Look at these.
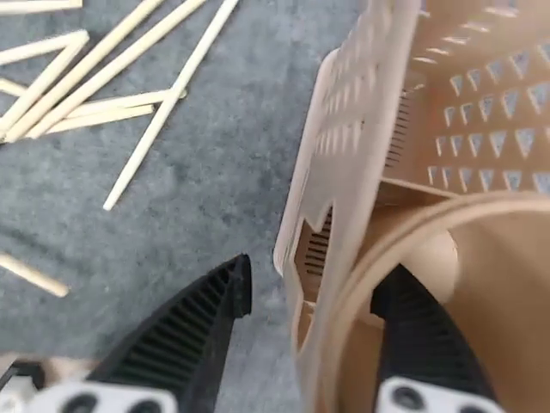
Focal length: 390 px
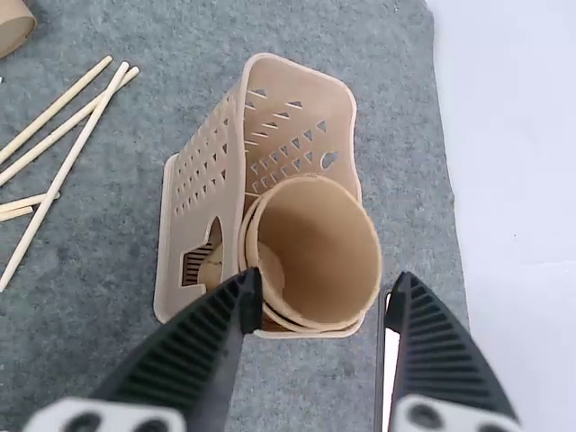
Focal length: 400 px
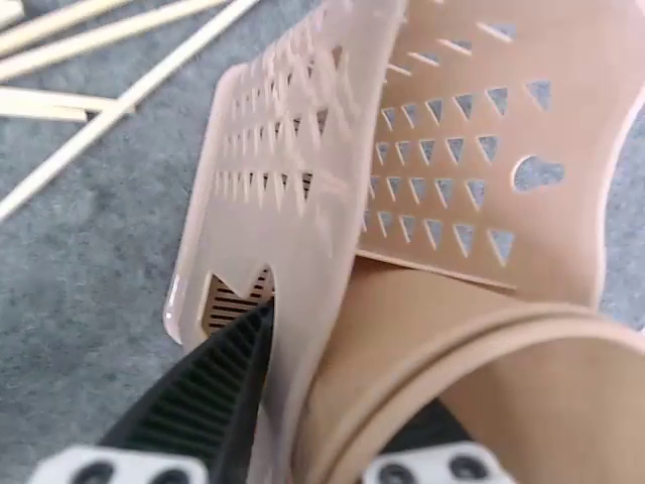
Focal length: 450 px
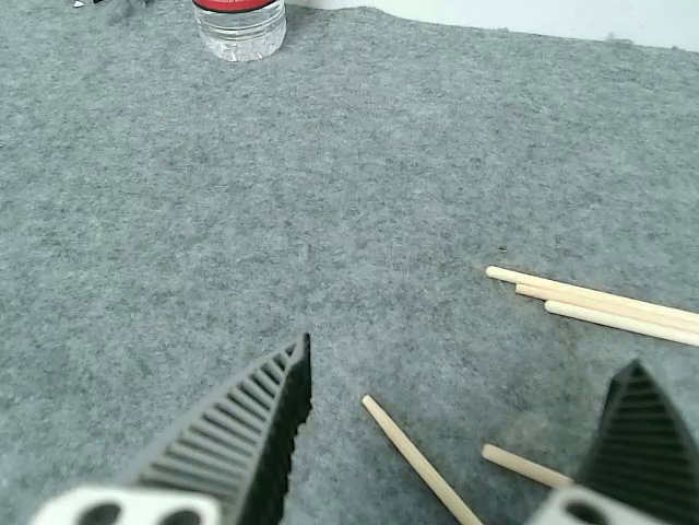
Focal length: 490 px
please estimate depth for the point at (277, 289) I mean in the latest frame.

21 centimetres

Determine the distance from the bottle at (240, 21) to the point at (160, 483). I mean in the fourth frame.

28 centimetres

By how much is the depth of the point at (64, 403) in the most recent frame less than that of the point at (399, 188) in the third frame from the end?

29 centimetres

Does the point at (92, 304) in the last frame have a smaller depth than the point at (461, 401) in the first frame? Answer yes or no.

No

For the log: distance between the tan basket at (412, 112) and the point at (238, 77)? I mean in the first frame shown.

10 centimetres

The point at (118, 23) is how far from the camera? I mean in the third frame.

20 centimetres

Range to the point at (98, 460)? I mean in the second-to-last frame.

7 centimetres

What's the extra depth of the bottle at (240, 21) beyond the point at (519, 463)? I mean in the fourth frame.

13 centimetres

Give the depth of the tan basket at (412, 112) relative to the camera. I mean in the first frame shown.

23 centimetres

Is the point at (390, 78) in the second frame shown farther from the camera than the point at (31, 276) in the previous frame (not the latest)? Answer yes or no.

Yes

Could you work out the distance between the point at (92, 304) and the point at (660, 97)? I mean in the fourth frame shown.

31 centimetres

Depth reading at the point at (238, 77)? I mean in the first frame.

22 centimetres

